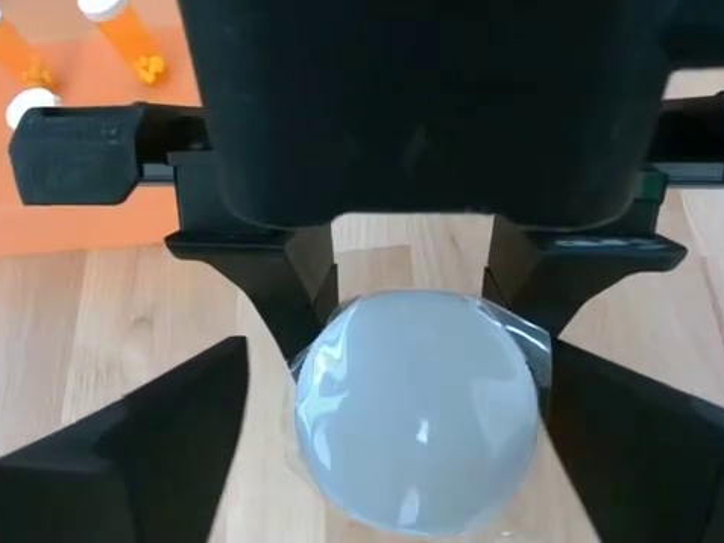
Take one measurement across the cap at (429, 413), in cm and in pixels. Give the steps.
Actual size ≈ 4.6 cm
Edges: (296, 387), (536, 435)
Size in pixels = √((536 - 296)² + (435 - 387)²) = 245 px
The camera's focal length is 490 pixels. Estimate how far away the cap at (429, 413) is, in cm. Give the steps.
Distance from the camera = focal length · actual size / size in pixels = 490 · 4.6 / 245 = 9.2 cm
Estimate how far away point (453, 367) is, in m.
0.093
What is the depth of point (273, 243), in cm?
10.6
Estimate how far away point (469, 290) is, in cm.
24.8
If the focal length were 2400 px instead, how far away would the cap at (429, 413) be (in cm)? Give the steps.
Distance from the camera = focal length · actual size / size in pixels = 2400 · 4.6 / 245 = 45.1 cm
